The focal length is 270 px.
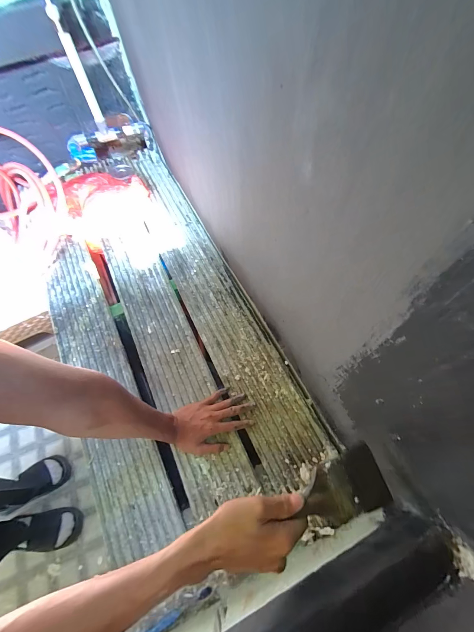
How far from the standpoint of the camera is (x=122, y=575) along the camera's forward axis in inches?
11.61

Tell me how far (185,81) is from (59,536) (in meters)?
1.44

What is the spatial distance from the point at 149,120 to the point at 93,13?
280mm

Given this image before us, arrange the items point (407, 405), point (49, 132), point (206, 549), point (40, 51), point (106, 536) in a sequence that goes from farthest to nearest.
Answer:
point (49, 132) > point (40, 51) > point (106, 536) > point (206, 549) > point (407, 405)

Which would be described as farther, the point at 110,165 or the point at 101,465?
the point at 110,165

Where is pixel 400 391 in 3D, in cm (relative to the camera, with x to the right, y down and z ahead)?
(15.9, 7.4, 26.7)

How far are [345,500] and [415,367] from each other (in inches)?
8.43

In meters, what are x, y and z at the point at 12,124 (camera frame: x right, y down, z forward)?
(-0.639, -0.546, 0.780)

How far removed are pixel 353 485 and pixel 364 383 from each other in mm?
136

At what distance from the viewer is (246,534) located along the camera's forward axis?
30.4cm

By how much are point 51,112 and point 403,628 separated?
122.9 cm

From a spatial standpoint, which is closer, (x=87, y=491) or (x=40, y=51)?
(x=40, y=51)

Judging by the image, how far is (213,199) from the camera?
50.81 inches

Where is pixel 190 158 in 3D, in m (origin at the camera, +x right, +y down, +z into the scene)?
(-0.181, -0.615, 1.065)

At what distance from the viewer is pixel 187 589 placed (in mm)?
490

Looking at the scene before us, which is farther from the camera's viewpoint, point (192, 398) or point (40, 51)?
point (40, 51)

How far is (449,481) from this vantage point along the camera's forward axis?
0.26 metres

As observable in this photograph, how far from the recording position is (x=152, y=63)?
68.2 centimetres

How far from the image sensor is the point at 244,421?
1.861 feet

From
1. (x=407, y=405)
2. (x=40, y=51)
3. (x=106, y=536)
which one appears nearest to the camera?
(x=407, y=405)

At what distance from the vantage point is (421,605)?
259mm

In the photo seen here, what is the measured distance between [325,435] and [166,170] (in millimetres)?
901

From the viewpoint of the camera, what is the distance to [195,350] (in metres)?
0.66
